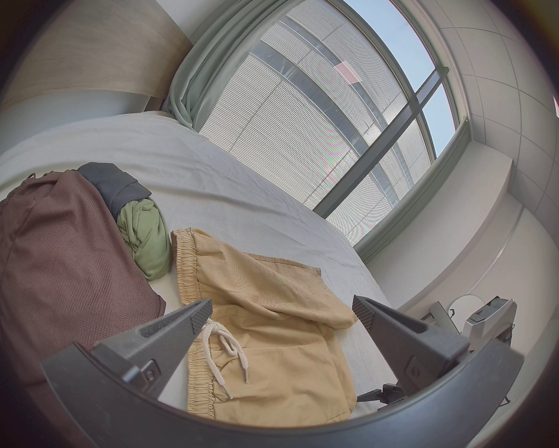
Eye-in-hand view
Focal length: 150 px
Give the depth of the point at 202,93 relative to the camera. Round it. 0.68 m
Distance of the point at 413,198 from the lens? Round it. 1.41 m
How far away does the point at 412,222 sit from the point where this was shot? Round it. 1.60 m
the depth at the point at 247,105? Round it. 0.90 m
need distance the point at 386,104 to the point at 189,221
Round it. 1.83 m
